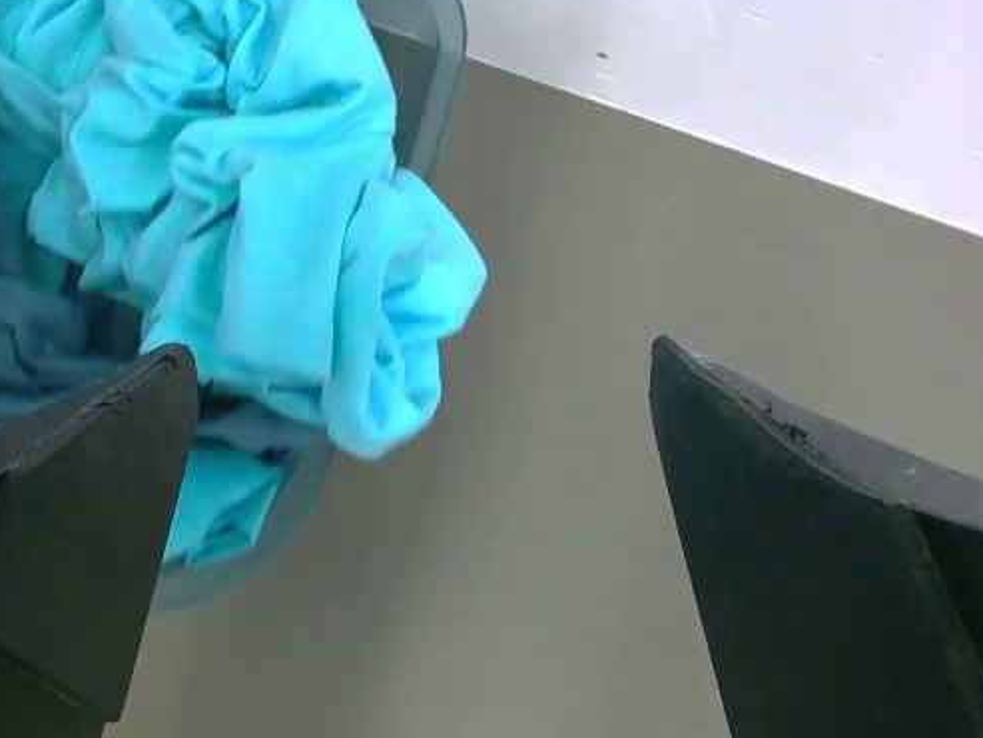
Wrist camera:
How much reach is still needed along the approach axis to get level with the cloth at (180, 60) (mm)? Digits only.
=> 172
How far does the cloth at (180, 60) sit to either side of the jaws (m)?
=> 0.094 to the left
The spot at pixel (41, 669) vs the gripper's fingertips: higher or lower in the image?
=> lower
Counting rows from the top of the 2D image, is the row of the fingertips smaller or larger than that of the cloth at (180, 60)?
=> larger
